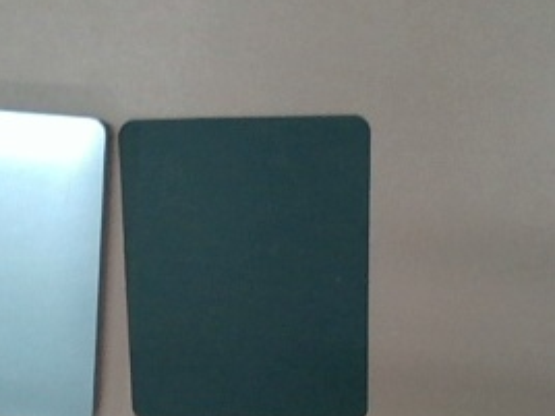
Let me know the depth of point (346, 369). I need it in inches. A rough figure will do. 21
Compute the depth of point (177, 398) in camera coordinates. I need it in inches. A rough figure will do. 21
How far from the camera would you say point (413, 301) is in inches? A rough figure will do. 21
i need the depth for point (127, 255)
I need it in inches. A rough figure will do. 21
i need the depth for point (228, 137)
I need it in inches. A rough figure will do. 21
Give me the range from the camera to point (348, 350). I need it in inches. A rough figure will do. 21
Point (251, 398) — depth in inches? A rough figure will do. 21
